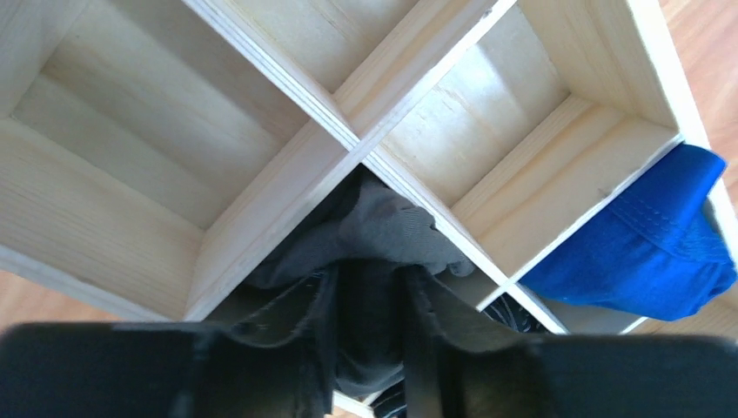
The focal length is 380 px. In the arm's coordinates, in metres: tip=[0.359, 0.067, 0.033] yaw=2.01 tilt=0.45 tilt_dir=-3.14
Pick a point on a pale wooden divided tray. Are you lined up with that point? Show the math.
Pale wooden divided tray: pixel (196, 111)
Where the gripper would land: (372, 256)
Gap right in the image ≈ -0.058 m
Gap up in the image ≈ 0.055 m
Image right, in the arm's axes = (cos(yaw), sin(yaw)) = (cos(2.01), sin(2.01)) = (-0.425, 0.905)
Image up, in the arm's axes = (-sin(yaw), cos(yaw)) = (-0.905, -0.425)
Move = gap right × image right + gap up × image up = -0.058 × (-0.425, 0.905) + 0.055 × (-0.905, -0.425) = (-0.025, -0.076) m
New position = tip + move = (0.359, 0.067) + (-0.025, -0.076) = (0.334, -0.009) m
Distance to move = √((-0.025)² + (-0.076)²) = 0.080 m
Lined up (within 0.02 m)? 0.080 ≥ 0.02, so no
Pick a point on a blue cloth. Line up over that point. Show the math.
Blue cloth: pixel (644, 265)
Where the gripper would land: (372, 256)
Gap right in the image ≈ 0.097 m
Gap up in the image ≈ 0.005 m, ignoring height (the point only appears below the landing spot because of the viewpoint)
Image right, in the arm's axes = (cos(yaw), sin(yaw)) = (cos(2.01), sin(2.01)) = (-0.425, 0.905)
Image up, in the arm's axes = (-sin(yaw), cos(yaw)) = (-0.905, -0.425)
Move = gap right × image right + gap up × image up = 0.097 × (-0.425, 0.905) + 0.005 × (-0.905, -0.425) = (-0.046, 0.086) m
New position = tip + move = (0.359, 0.067) + (-0.046, 0.086) = (0.313, 0.153) m
Distance to move = √((-0.046)² + 0.086²) = 0.098 m
Lined up already (within 0.02 m)? 0.098 ≥ 0.02, so no
